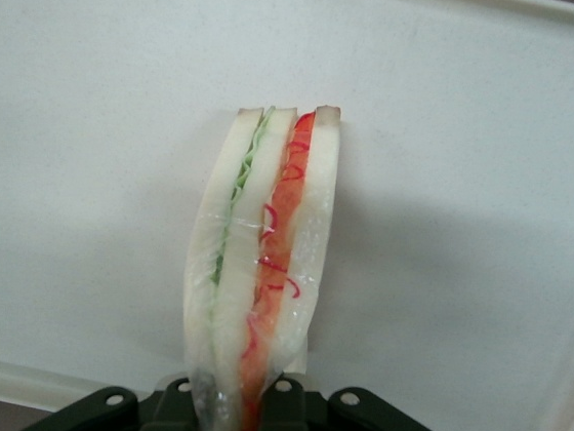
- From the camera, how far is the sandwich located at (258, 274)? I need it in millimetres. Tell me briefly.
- Roughly 129 mm from the viewpoint.
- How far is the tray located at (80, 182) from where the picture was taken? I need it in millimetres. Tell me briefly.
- Somewhere near 209 mm.
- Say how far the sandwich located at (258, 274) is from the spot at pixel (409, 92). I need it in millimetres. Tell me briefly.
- Somewhere around 122 mm.
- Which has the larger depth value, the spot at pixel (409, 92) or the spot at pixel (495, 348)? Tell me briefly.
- That would be the spot at pixel (495, 348).
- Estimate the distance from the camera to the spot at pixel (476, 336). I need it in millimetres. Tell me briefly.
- It's about 223 mm away.
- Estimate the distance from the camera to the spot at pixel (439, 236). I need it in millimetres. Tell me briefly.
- Approximately 210 mm.
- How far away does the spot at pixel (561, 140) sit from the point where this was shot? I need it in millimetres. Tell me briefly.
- Looks like 197 mm.
